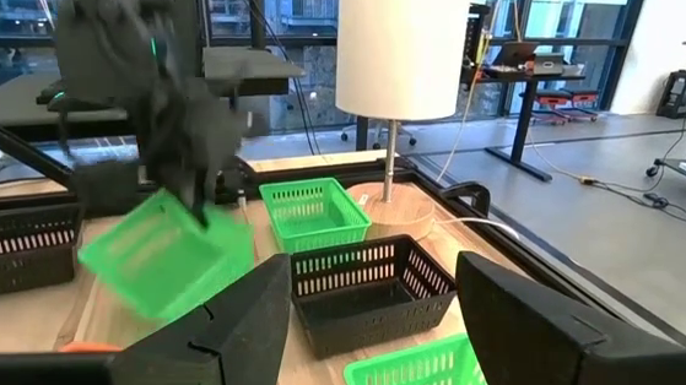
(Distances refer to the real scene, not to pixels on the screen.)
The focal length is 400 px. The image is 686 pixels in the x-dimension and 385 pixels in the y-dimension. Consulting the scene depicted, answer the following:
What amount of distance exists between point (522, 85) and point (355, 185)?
155.28 inches

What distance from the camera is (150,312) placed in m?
0.366

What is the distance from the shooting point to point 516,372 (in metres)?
0.077

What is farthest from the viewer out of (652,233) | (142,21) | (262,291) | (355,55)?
(652,233)

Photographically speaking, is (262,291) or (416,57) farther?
(416,57)

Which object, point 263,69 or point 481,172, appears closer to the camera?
point 263,69

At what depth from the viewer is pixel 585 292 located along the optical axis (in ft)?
1.459

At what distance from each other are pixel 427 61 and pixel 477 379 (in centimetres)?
32.5

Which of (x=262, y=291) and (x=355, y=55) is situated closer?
(x=262, y=291)

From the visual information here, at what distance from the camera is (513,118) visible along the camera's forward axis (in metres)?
4.161

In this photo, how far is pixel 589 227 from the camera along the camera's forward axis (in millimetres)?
2301

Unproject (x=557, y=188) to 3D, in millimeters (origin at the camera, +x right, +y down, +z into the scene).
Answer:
(1506, -29, 2796)

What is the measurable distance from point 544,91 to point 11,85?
434.9cm

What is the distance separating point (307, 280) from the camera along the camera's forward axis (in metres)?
0.424

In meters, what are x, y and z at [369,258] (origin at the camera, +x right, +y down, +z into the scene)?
(0.030, 0.074, 0.447)

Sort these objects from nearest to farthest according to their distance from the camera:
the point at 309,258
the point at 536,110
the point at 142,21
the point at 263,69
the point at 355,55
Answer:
the point at 142,21 < the point at 309,258 < the point at 355,55 < the point at 263,69 < the point at 536,110

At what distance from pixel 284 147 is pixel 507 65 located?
174.3 cm

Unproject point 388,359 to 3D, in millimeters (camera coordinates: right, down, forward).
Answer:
(33, 122, 288)

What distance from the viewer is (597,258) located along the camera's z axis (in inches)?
79.27

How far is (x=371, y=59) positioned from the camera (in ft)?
1.512

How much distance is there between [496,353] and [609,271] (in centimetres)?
225.1

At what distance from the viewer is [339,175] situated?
70.6cm

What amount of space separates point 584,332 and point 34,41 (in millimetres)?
3631
